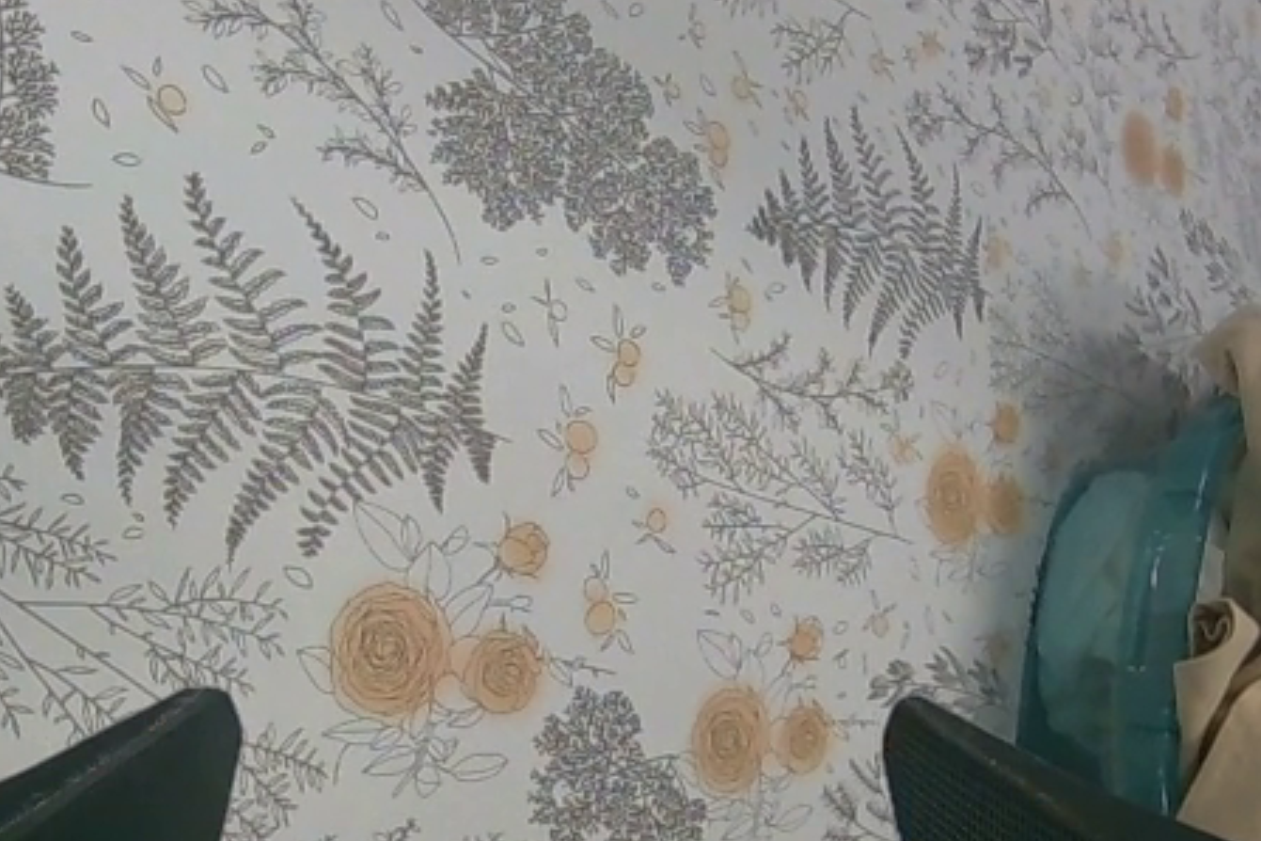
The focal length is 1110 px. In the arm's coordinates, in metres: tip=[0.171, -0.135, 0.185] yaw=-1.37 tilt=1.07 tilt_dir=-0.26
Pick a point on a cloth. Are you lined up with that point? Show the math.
Cloth: pixel (1256, 684)
Going straight down, the gripper lands at: (136, 671)
Offset right in the image ≈ 0.396 m
Offset up in the image ≈ -0.009 m
Image right, in the arm's axes = (cos(yaw), sin(yaw)) = (cos(-1.37), sin(-1.37)) = (0.199, -0.980)
Image up, in the arm's axes = (-sin(yaw), cos(yaw)) = (0.980, 0.199)
Move = offset right × image right + offset up × image up = 0.396 × (0.199, -0.980) + (-0.009) × (0.980, 0.199) = (0.070, -0.390) m
Target = tip + move = (0.171, -0.135) + (0.070, -0.390) = (0.241, -0.525) m
Distance to move = √(0.070² + (-0.390)²) = 0.396 m
Lined up (within 0.02 m)? 0.396 ≥ 0.02, so no
